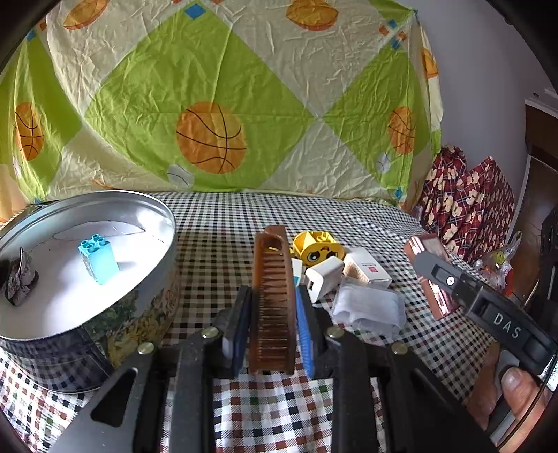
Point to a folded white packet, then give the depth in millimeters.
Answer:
(370, 307), 189 millimeters

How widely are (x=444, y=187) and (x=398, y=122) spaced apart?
34.3 centimetres

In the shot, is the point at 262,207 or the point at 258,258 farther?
the point at 262,207

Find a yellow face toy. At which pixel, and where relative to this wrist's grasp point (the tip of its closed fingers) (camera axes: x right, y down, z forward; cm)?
(317, 249), offset (5.5, -2.1, 12.7)

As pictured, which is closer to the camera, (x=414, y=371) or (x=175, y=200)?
(x=414, y=371)

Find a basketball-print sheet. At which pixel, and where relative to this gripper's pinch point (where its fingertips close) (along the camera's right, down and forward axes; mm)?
[216,105], offset (-114, -305, 231)

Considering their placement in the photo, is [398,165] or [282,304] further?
[398,165]

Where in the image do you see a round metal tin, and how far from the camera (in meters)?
[153, 300], 0.129 meters

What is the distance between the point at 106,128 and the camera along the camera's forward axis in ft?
1.00

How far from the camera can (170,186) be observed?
0.44 meters

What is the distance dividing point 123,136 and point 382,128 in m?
0.66

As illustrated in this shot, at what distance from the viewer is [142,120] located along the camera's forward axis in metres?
0.33

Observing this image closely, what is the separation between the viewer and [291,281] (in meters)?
0.12

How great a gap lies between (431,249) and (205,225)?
12.29 inches

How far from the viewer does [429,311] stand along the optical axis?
0.22m

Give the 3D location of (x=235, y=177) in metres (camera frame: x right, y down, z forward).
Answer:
(-0.084, -0.138, 0.467)

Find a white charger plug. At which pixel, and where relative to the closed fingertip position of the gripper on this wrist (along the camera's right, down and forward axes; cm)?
[324, 279], offset (5.2, 0.6, 7.4)

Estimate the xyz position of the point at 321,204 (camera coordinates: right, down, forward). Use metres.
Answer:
(0.120, -0.084, 0.514)

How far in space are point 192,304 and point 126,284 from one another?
7.6 centimetres

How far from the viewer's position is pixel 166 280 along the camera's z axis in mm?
148

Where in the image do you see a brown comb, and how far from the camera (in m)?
[272,279], 0.125 m

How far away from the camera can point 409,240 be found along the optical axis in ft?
0.50

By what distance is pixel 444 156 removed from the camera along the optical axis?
623mm
